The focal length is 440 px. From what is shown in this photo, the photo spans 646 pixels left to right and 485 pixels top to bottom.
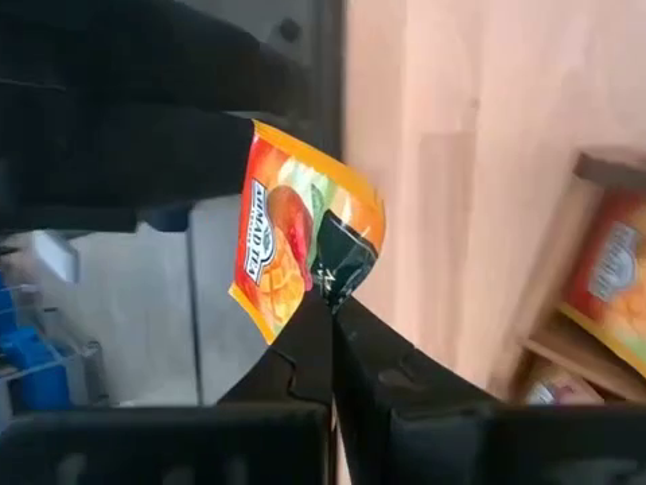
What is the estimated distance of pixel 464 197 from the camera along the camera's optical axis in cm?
25.1

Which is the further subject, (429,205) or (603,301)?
(429,205)

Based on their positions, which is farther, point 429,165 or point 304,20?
point 304,20

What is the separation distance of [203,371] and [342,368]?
7.664 feet

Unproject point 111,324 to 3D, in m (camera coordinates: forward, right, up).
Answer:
(3.187, -1.623, -0.623)

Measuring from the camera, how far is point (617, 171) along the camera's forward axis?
0.504ft

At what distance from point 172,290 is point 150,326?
19.69 inches

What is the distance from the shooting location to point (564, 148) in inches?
8.41

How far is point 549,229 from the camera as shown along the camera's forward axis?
224 mm

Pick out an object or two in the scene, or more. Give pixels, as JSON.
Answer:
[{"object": "orange-yellow square tea packet", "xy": [302, 245]}]

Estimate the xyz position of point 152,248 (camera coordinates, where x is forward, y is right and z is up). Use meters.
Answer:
(2.412, -0.976, -0.034)

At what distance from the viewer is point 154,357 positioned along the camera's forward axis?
8.869ft

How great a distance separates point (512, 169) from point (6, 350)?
417.0cm

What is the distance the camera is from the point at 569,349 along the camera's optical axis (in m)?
0.181

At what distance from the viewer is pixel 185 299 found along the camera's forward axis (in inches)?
88.39

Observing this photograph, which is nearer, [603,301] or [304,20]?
[603,301]

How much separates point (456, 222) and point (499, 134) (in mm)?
53

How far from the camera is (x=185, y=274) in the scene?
2.198 meters
